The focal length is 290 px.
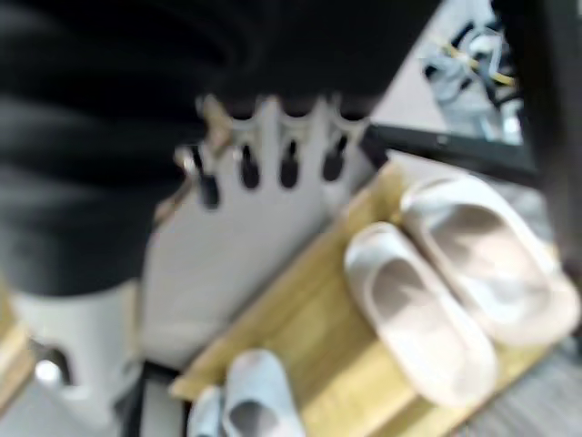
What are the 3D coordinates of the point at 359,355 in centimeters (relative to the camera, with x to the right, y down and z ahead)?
(11.0, 16.4, 38.3)

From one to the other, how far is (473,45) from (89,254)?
3.519 ft

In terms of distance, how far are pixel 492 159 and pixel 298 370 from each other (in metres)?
0.364

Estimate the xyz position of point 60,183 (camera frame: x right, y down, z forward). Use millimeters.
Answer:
(-45, -10, 60)

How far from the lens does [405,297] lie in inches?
13.48

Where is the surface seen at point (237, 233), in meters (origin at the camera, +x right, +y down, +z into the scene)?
(-0.064, 0.002, 0.461)

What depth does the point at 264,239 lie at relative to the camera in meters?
0.472

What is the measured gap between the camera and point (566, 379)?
38.7 cm

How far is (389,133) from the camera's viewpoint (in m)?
0.352

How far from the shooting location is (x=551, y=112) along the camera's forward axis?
0.479 ft

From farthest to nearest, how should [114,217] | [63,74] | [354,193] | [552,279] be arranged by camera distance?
[354,193]
[552,279]
[114,217]
[63,74]

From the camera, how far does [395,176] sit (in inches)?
16.75

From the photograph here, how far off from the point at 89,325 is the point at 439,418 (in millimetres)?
488

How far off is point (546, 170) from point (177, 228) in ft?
1.361

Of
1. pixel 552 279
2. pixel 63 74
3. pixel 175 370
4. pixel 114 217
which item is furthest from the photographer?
pixel 175 370

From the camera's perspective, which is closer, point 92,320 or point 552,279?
point 92,320

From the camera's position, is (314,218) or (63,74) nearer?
(63,74)

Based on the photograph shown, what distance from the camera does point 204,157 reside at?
0.134 m

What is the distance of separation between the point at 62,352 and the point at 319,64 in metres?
0.141

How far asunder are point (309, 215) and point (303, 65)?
0.399 meters

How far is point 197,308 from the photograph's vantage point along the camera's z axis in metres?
0.496

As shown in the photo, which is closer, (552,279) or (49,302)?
(49,302)

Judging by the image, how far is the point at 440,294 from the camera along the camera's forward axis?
30.9 centimetres
